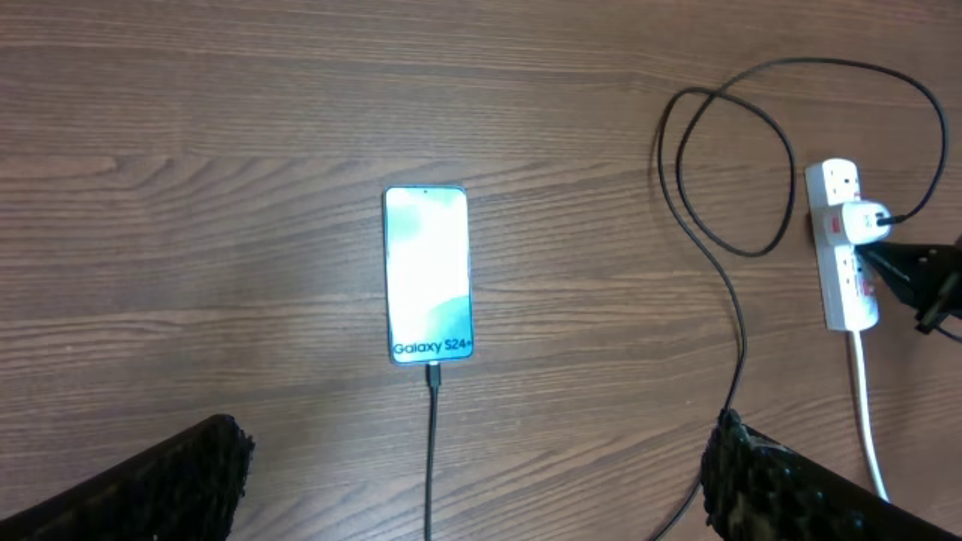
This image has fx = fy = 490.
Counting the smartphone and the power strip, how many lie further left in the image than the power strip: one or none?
One

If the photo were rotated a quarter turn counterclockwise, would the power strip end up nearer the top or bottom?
Top

